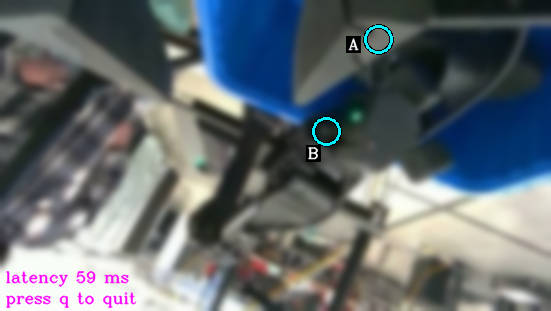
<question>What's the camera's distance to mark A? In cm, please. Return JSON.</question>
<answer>{"value_cm": 6.3}</answer>
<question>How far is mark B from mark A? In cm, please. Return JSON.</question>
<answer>{"value_cm": 28.2}</answer>
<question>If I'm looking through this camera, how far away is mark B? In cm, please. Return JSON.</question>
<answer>{"value_cm": 34.3}</answer>
